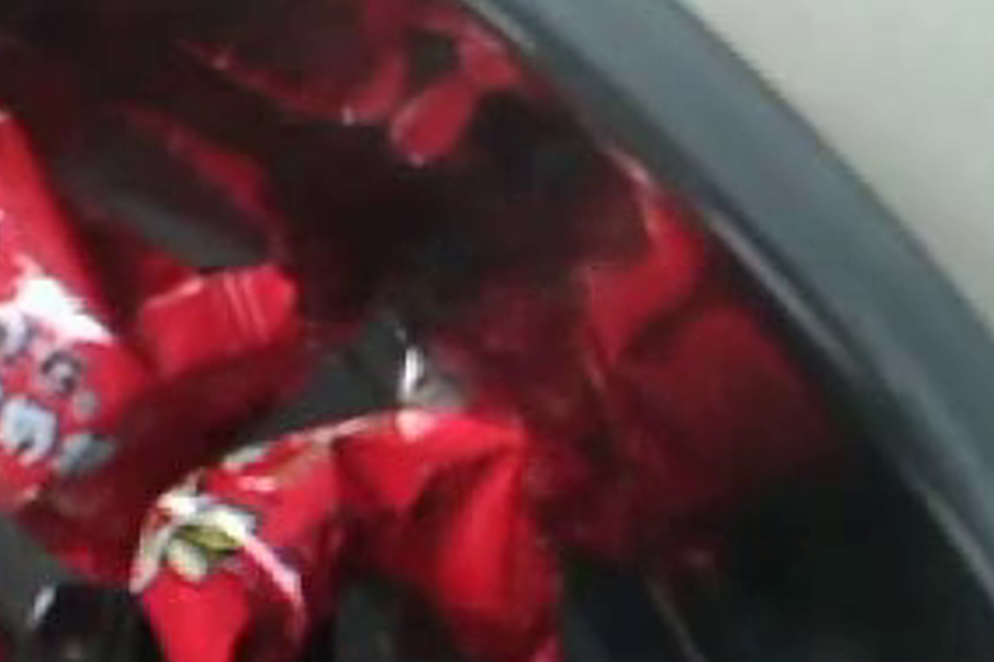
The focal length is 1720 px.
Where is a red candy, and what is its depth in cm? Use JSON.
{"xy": [414, 499], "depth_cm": 11.4}
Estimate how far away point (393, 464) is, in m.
0.114
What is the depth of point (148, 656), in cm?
10.6
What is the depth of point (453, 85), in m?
0.104
